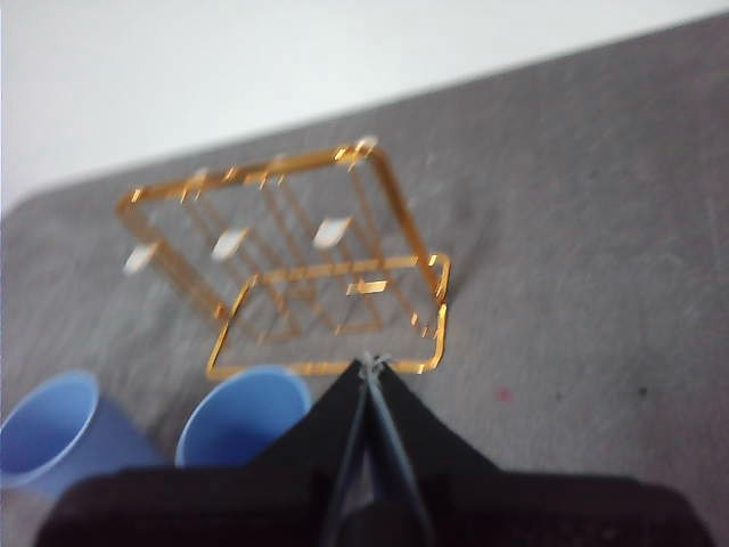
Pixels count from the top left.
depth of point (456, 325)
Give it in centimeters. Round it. about 42 centimeters
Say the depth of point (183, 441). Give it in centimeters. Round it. about 30 centimeters
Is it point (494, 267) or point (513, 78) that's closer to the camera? point (494, 267)
